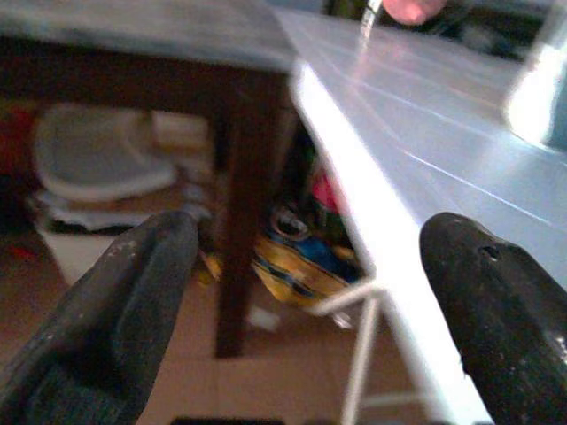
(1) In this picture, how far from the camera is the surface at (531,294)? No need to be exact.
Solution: 6 cm.
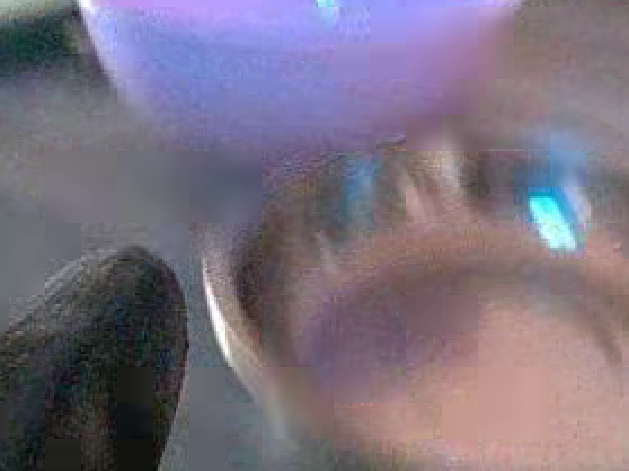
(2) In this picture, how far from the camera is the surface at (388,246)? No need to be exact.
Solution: 23 cm.
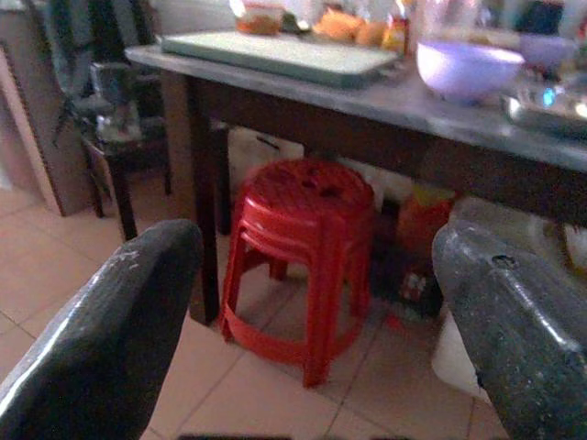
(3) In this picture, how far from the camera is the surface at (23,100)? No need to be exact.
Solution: 115 cm.
